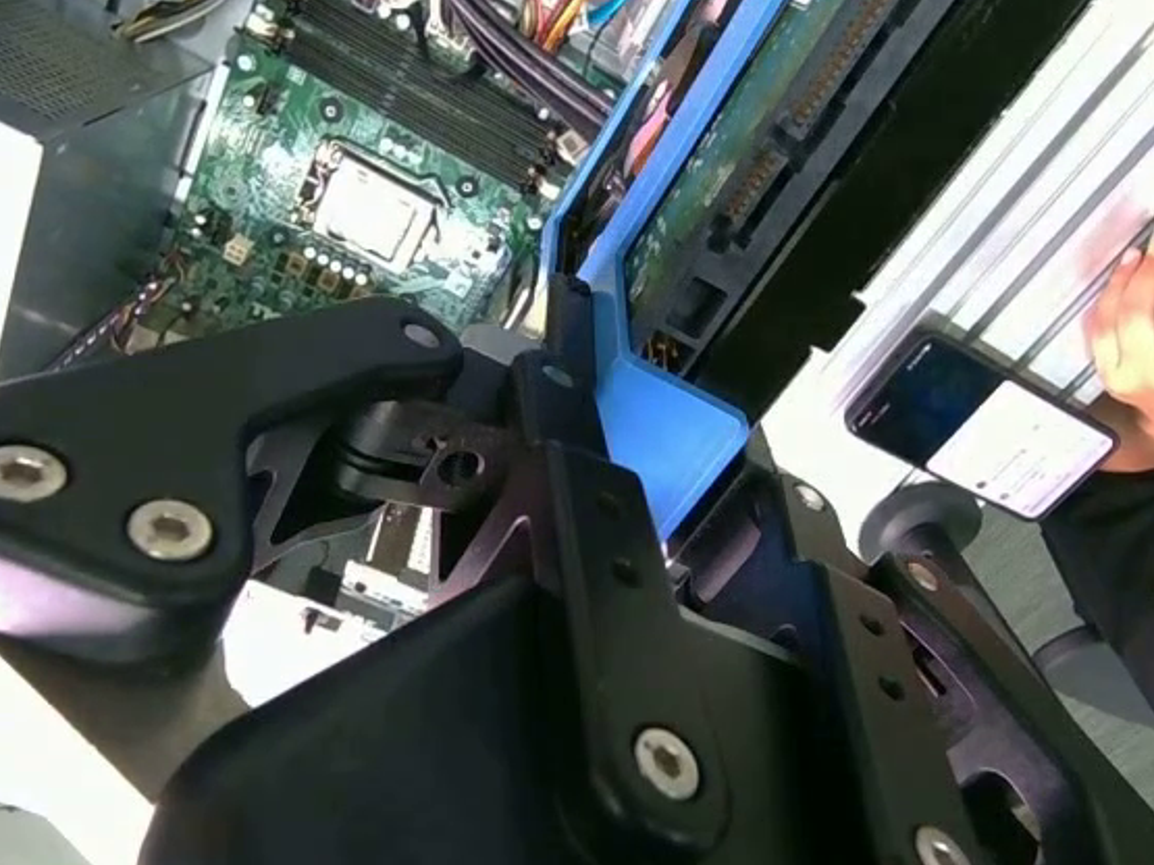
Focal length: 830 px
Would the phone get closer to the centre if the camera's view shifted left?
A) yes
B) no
B)
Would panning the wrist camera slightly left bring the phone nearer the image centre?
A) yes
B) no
B)
